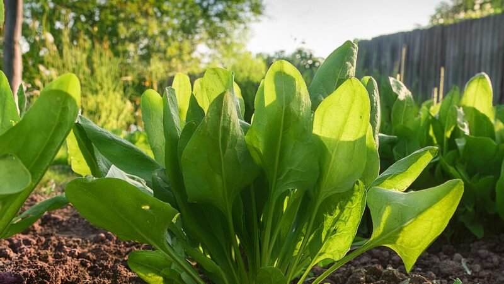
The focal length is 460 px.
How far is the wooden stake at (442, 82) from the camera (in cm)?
307.4
